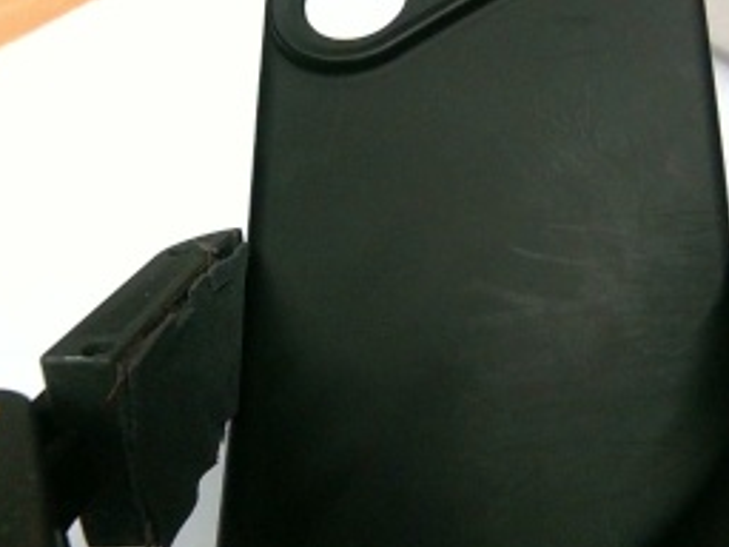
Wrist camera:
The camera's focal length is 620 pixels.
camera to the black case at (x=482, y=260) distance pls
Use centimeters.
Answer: It's about 9.5 cm away.
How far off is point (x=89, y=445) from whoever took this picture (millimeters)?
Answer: Depth: 69 mm.
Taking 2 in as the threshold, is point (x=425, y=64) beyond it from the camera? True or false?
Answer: true
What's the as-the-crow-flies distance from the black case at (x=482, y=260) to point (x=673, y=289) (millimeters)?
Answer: About 29 mm, straight-line.
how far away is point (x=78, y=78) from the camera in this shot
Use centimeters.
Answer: I'd say 31.9 cm.
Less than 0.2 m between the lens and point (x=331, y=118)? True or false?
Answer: true
